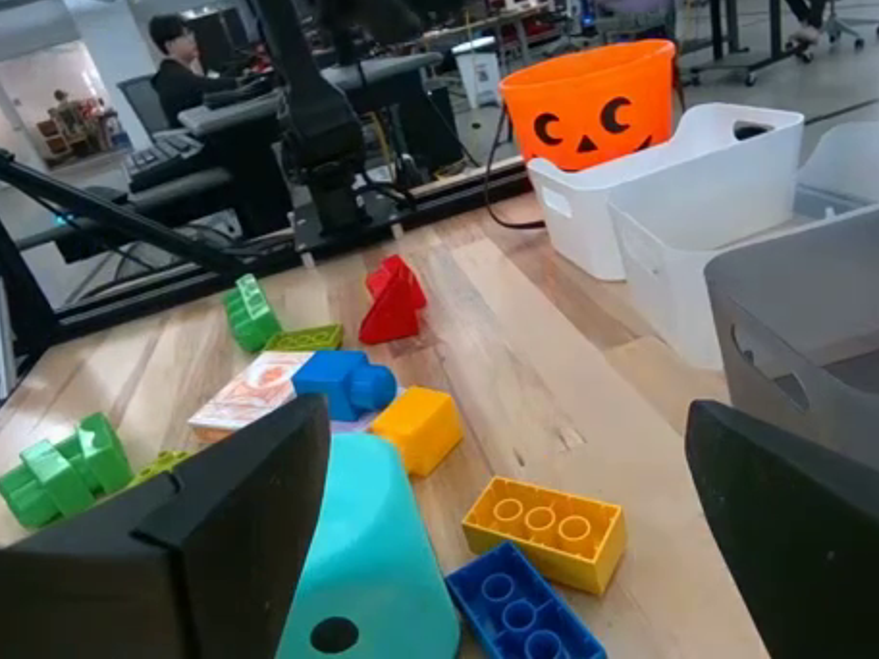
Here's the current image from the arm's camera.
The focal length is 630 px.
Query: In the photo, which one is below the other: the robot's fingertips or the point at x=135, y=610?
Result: The point at x=135, y=610.
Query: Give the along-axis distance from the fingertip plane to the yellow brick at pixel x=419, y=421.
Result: 20.8 centimeters.
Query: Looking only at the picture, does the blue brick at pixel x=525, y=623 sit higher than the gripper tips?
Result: No.
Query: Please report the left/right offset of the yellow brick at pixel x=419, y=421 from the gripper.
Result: Left by 3.0 centimeters.
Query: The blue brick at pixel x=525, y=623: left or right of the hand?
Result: Right.
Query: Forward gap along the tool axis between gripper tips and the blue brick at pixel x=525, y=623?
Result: 8.3 centimeters.
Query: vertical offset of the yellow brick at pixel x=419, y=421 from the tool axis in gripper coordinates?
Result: Down by 11.9 centimeters.
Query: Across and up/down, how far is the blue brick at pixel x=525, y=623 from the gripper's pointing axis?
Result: Right by 1.6 centimeters; down by 13.3 centimeters.
